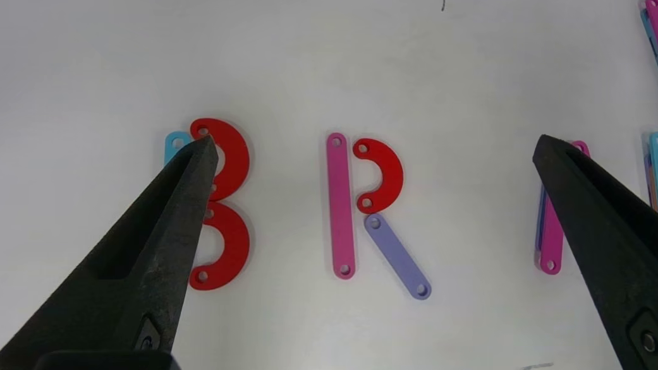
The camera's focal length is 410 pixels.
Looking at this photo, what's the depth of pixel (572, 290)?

about 0.381 m

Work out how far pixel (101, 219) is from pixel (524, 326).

about 0.378 m

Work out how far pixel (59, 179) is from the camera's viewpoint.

about 0.339 m

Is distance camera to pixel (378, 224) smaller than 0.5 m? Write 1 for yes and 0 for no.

1

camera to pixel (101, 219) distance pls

about 0.338 m

